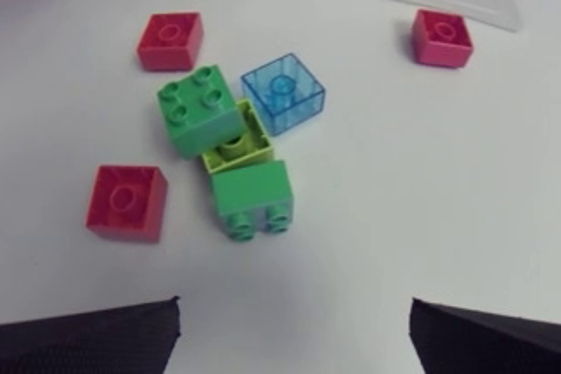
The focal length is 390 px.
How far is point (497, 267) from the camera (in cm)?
18.3
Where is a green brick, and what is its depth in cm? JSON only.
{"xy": [201, 115], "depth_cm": 16.0}
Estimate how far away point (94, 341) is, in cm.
6.9
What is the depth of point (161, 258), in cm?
18.0
